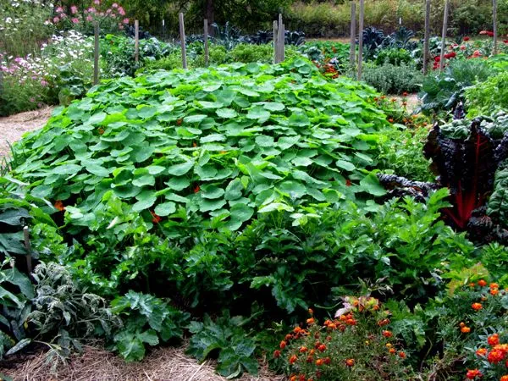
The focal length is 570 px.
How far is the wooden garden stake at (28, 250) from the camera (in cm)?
266.6
